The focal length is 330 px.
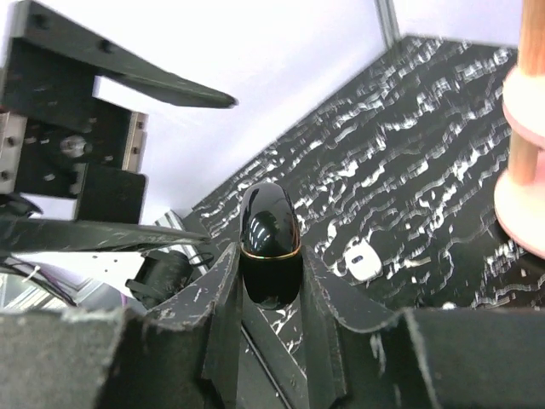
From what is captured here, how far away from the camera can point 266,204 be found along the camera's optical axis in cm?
12.2

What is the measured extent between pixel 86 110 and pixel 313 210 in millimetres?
453

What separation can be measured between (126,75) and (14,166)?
8.4cm

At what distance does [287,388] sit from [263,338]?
3.23 inches

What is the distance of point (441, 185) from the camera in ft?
1.747

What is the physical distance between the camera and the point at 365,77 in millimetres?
813

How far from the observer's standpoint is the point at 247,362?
1.596 feet

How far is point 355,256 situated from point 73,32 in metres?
0.421

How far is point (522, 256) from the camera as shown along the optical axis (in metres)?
0.416

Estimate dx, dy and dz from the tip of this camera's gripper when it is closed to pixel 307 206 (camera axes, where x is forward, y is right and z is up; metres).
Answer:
(0.479, 0.062, 0.022)

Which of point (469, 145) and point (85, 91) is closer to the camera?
point (85, 91)

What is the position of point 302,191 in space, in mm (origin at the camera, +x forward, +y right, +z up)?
(660, 53, 33)

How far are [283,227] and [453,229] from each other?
44.1 centimetres

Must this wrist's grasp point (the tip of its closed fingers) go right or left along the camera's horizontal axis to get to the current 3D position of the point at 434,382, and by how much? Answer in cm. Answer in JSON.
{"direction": "right", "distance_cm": 1.6}

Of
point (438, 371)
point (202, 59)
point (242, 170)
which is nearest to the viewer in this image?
point (438, 371)

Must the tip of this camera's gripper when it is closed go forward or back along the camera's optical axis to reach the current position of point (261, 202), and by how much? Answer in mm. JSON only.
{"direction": "back", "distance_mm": 26}

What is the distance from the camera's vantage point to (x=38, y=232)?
0.612ft

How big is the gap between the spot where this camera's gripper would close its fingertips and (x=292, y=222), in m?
0.032

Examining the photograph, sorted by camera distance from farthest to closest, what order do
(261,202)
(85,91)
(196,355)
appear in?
(85,91) > (261,202) > (196,355)

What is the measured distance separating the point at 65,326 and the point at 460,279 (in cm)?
48.3

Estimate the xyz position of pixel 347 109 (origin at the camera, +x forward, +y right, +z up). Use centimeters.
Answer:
(76.5, 16.4, 22.7)

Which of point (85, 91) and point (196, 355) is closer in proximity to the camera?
point (196, 355)

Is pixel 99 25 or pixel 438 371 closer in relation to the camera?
pixel 438 371

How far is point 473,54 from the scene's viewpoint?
69.5 centimetres

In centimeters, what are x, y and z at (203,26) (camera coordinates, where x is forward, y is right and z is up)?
(65.3, -14.3, 35.8)

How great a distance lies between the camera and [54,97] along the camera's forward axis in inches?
7.74

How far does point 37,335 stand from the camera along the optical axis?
0.033 metres
